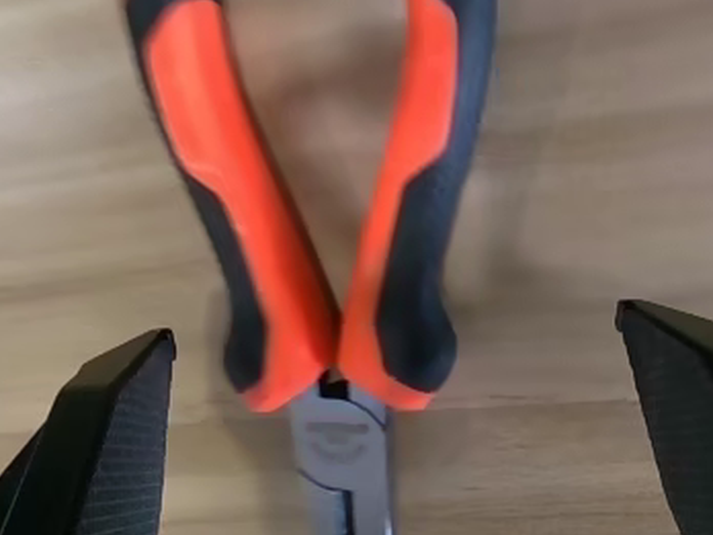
1. Who's farther from the camera here, point x=482, y=132 or point x=230, y=527?
Point x=230, y=527 is the farther one.
2. Measure how much further back point x=255, y=476 is relative to the orange-and-black pliers at x=234, y=175.
Depth difference is 2.4 centimetres.
3. Where along the depth axis is point x=640, y=419, counting from the camera?
Roughly 13.2 centimetres.
